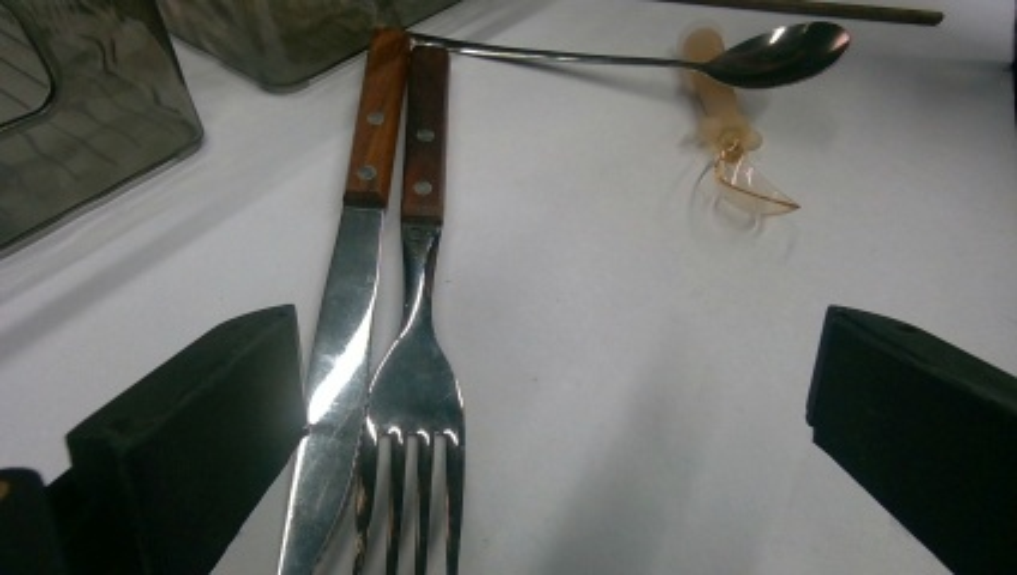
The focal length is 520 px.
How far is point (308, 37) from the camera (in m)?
0.192
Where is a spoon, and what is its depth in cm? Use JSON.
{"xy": [783, 56], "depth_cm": 20.2}
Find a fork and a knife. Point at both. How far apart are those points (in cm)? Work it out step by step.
Fork: at (413, 401), depth ≈ 12.9 cm
Knife: at (341, 360), depth ≈ 13.2 cm
Difference in the image plane ≈ 2.1 cm
Depth difference = 13.2 − 12.9 = 0.3 cm
Straight-line distance = √(difference in the image plane² + depth difference²) = √(2.1² + 0.3²) = 2.1 cm
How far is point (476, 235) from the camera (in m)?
0.168
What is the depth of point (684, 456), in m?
0.132
